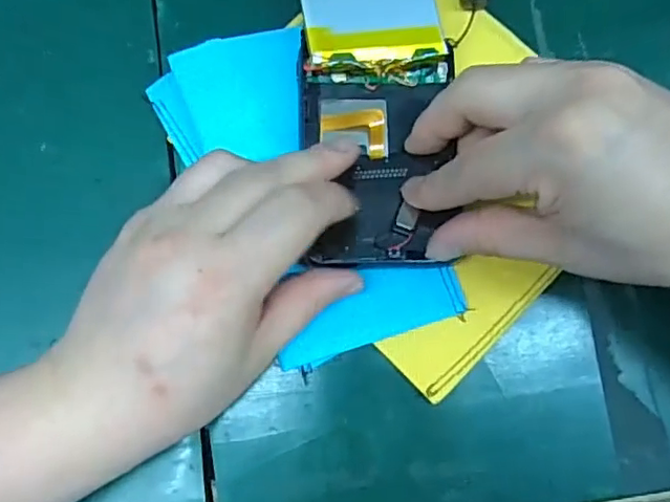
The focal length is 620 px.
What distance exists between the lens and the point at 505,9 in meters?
0.301

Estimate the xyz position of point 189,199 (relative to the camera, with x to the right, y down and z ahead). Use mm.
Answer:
(-54, -19, 226)

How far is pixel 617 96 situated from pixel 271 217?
0.393 feet

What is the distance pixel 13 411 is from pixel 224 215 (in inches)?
4.11

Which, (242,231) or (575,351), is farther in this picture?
(575,351)

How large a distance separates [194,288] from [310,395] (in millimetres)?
95

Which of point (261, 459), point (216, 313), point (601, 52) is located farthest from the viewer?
point (601, 52)

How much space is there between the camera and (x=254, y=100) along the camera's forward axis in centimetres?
28.0

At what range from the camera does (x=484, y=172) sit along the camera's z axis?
22.1 cm

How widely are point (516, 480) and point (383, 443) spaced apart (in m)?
0.060

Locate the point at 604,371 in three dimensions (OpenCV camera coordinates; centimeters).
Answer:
(12.1, 5.4, 27.9)

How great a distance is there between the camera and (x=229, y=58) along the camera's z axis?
0.284 metres

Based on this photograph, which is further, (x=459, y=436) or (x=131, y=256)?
(x=459, y=436)

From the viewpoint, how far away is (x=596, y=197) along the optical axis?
0.652 feet

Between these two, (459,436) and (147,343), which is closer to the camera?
(147,343)

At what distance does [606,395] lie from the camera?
0.277m

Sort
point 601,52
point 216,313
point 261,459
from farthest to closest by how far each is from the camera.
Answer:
point 601,52 → point 261,459 → point 216,313

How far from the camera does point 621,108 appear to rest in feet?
0.645

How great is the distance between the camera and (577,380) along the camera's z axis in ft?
0.912

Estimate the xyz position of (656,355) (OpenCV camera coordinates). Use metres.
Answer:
(0.146, 0.047, 0.281)

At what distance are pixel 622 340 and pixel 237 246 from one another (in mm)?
183

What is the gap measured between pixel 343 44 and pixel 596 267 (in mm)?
140

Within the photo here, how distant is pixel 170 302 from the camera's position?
0.682 ft
